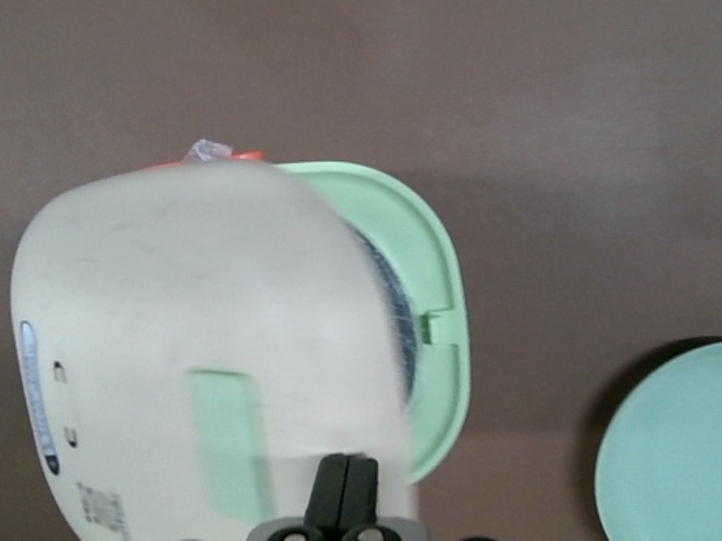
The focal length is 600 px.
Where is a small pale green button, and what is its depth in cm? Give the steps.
Location: (231, 429)
Edges: (220, 372), (245, 519)
Apparent size = sqrt((245 - 220)**2 + (519 - 372)**2) = 149 px
Real size ~ 4.4 cm
Distance from the camera = focal length * real size / apparent size = 600 * 4.4 / 149 = 17.7 cm
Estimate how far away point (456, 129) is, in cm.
41.4
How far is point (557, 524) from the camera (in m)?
0.45
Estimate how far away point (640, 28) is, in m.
0.41
